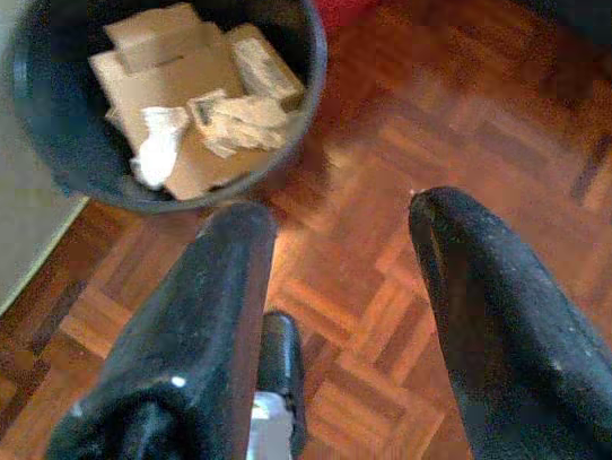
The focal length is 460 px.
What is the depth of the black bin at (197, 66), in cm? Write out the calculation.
Actual span: about 28.9 cm
Edge pixels: (14, 66), (325, 66)
Apparent span = 325 - 14 = 311 px
Depth = focal length * actual span / apparent span = 460 * 28.9 / 311 = 42.7 cm
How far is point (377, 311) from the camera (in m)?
0.648
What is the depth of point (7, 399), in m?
0.644
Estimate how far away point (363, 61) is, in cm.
68.7
